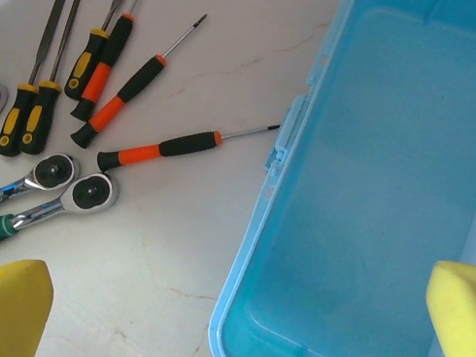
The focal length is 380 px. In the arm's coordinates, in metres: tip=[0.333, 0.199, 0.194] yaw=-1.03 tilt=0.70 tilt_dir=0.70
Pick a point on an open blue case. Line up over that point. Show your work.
Open blue case: pixel (411, 154)
Where the gripper would land: (273, 248)
Gap right in the image ≈ 0.095 m
Gap up in the image ≈ 0.063 m
Image right, in the arm's axes = (cos(yaw), sin(yaw)) = (cos(-1.03), sin(-1.03)) = (0.515, -0.857)
Image up, in the arm's axes = (-sin(yaw), cos(yaw)) = (0.857, 0.515)
Move = gap right · image right + gap up · image up = 0.095 · (0.515, -0.857) + 0.063 · (0.857, 0.515) = (0.103, -0.049) m
New position = tip + move = (0.333, 0.199) + (0.103, -0.049) = (0.436, 0.150) m
Length of the move = √(0.103² + (-0.049)²) = 0.114 m
Lined up to begin with (within 0.02 m)? 0.114 ≥ 0.02, so no
